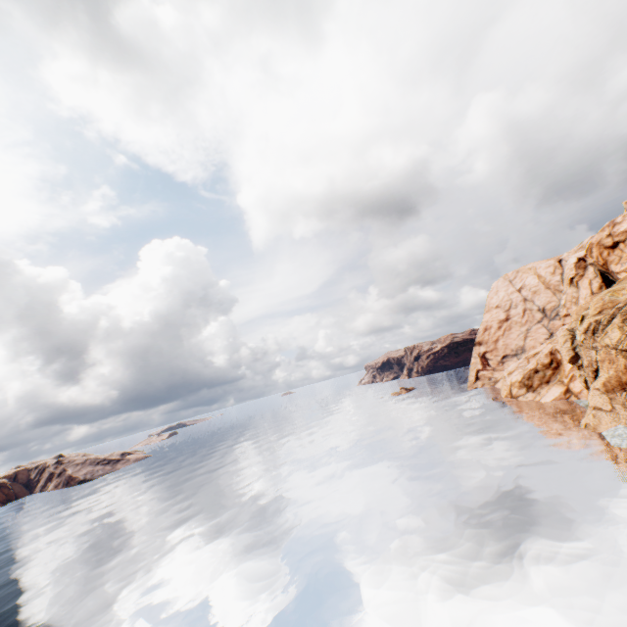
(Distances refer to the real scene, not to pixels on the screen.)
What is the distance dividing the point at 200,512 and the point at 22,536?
42714mm

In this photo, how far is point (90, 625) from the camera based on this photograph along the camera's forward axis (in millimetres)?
25219

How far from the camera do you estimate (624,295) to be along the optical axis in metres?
38.9

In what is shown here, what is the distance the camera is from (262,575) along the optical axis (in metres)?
25.7

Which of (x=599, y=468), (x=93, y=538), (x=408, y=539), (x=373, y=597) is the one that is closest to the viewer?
(x=373, y=597)

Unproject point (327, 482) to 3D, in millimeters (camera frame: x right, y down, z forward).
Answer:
(1934, 23011, 42688)

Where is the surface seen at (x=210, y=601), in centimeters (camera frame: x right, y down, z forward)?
(-797, 2217, 2417)

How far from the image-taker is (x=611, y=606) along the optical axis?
1523 cm

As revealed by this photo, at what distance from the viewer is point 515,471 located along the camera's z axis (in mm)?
31297

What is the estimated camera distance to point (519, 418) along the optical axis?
4722 centimetres

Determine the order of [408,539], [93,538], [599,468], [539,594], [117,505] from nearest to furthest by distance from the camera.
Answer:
[539,594], [408,539], [599,468], [93,538], [117,505]

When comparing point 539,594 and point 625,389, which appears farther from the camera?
point 625,389

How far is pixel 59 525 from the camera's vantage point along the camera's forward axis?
5881cm

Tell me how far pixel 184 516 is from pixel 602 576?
46330 millimetres

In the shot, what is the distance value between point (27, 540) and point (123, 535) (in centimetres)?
2706

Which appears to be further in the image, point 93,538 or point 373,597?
point 93,538

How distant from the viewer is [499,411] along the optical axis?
2120 inches

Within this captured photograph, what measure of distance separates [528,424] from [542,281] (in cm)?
4972

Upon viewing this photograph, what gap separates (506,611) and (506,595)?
3.80 ft

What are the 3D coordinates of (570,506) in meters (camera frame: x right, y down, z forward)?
(19.32, 14.53, 23.55)

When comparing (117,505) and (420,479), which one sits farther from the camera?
(117,505)

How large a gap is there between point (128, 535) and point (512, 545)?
47.4m

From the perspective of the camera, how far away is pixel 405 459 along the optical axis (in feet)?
142
